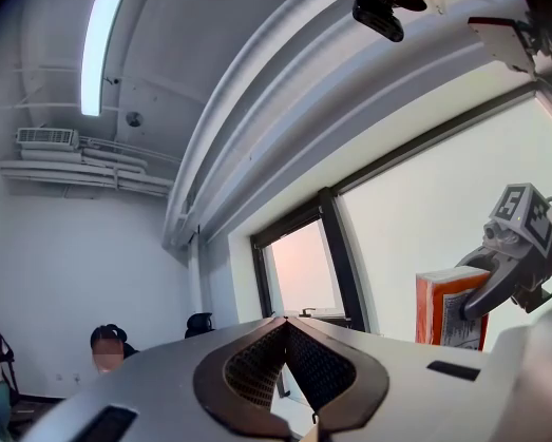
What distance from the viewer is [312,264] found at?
115.3 cm

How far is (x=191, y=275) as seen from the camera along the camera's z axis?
169.3 centimetres

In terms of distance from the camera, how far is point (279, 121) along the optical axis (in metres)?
0.856

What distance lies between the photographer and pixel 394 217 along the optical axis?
79.1 cm

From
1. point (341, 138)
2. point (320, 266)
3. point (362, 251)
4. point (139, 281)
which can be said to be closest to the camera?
point (341, 138)

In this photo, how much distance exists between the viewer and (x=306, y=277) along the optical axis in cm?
118.0

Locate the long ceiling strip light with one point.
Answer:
[99, 42]

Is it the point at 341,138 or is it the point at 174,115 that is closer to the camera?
the point at 341,138

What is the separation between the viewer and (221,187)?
3.720ft

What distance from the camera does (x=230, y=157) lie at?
0.923 m

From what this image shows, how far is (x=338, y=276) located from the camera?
2.930 feet

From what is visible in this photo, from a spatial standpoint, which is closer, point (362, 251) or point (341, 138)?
point (341, 138)

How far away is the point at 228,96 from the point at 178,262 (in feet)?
7.048

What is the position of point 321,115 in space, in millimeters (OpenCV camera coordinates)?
(248, -603, 812)

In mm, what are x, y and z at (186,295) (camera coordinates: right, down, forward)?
(-1242, 999, 1892)

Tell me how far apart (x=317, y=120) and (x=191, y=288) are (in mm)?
1996

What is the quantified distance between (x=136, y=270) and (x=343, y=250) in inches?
91.41

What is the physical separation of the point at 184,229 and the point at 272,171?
1.179m
